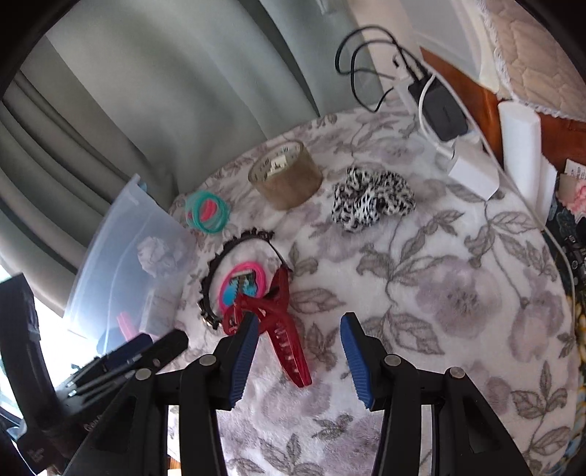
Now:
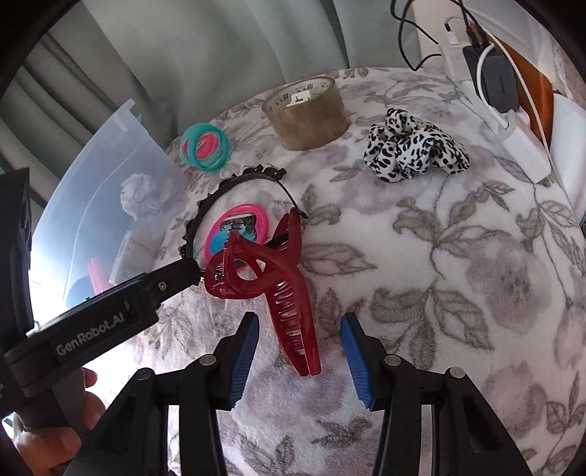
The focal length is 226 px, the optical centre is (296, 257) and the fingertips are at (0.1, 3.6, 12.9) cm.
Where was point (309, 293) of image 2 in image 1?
[298, 328]
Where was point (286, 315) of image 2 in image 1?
[284, 345]
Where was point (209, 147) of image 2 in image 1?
[210, 212]
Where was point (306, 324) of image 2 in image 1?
[298, 350]
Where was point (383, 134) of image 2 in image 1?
[344, 192]
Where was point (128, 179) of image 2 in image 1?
[143, 242]
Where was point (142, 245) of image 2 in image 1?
[165, 299]
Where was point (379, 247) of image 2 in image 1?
[347, 287]
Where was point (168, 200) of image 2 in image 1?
[181, 259]
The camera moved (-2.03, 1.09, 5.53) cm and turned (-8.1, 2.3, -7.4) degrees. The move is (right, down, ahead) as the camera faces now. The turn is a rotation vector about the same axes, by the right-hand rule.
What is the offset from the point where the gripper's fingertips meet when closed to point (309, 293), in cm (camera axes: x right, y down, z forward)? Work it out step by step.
Same point in image 1: (298, 328)
Lens distortion: small
Without the rotation = (298, 328) rotated by (8.1, -2.3, 7.4) degrees = (282, 293)
Disparity in x = 282 − 309 = -27 px
Pixels from centre = 282 − 296 = -14 px
Depth = (focal length × move right − pixels from centre × move ahead) ÷ disparity = (226 × (-2.03) − (-14) × 5.53) ÷ (-27) = (-458.78 − (-77.42)) ÷ (-27) = -381.36 ÷ (-27) = 14.1 cm
Right of the camera = (x − centre x) × depth ÷ focal length = (309 − 296) × 14.1 ÷ 226 = 0.8 cm
Down from the camera = (y − centre y) × depth ÷ focal length = (293 − 257) × 14.1 ÷ 226 = 2.2 cm
From the fingertips = (right, down, depth) − fingertips = (0.8, 2.2, 14.1) − (0.1, 3.6, 12.9) = (0.7, -1.4, 1.2) cm
Between the fingers? maybe
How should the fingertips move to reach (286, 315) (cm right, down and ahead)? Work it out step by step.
Same point in image 1: (284, 345)
Lens distortion: too large to triangulate
Depth by eye ≈ 14.0 cm
Right of the camera = (x − centre x) × depth ÷ focal length = (286 − 296) × 14.0 ÷ 226 = -0.6 cm
Down from the camera = (y − centre y) × depth ÷ focal length = (315 − 257) × 14.0 ÷ 226 = 3.6 cm
From the fingertips = (right, down, depth) − fingertips = (-0.6, 3.6, 14.0) − (0.1, 3.6, 12.9) = (-0.7, 0.0, 1.1) cm
Between the fingers? maybe
